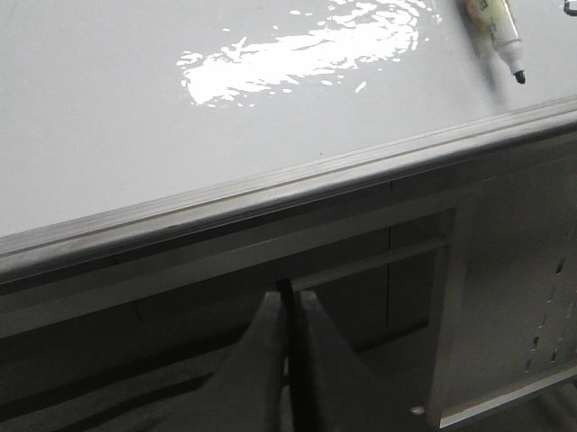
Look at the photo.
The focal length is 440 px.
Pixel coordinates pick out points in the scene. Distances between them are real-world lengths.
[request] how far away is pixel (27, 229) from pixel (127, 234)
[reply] Best guess: 4.9 centimeters.
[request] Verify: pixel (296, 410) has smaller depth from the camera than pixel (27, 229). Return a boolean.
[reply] True
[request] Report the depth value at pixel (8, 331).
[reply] It's about 26.3 centimeters away.
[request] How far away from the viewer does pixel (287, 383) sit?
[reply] About 11.0 centimeters from the camera.
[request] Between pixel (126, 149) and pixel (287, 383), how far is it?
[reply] Around 17.5 centimeters, point to point.
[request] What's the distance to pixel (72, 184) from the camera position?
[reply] It's 23.5 centimeters away.
